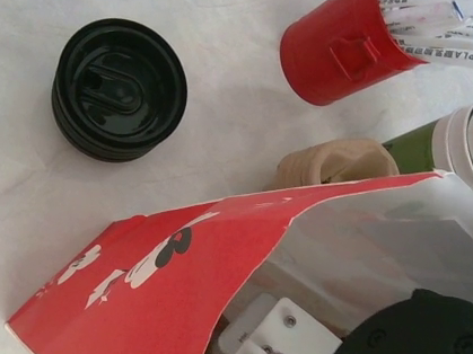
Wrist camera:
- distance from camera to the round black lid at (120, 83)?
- I'd estimate 12.4 inches.
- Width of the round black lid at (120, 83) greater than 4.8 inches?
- nope
